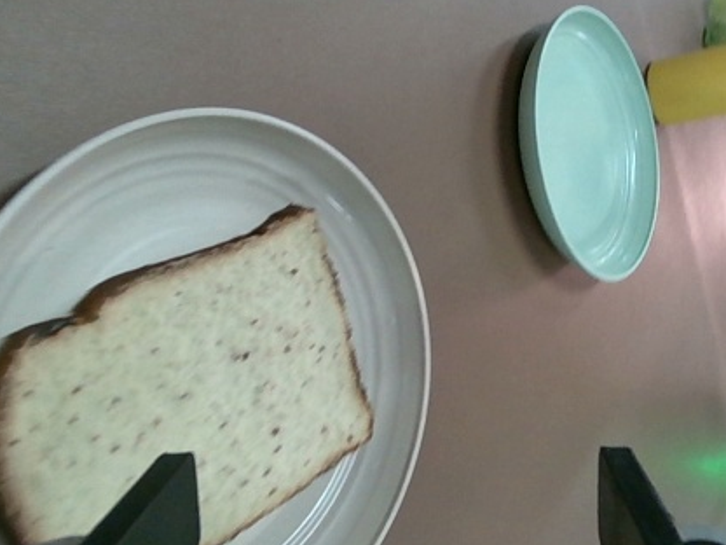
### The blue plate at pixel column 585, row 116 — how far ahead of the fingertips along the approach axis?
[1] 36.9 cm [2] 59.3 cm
[1] 36.9 cm

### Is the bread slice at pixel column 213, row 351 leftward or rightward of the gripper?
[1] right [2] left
[2] left

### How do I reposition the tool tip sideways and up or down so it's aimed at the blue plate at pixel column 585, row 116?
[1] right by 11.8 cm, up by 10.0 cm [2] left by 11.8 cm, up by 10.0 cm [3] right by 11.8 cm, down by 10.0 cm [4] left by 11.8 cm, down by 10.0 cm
[1] right by 11.8 cm, up by 10.0 cm

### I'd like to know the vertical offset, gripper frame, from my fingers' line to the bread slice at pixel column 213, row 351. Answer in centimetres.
Up by 0.3 cm

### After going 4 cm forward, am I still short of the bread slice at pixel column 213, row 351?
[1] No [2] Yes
[2] Yes

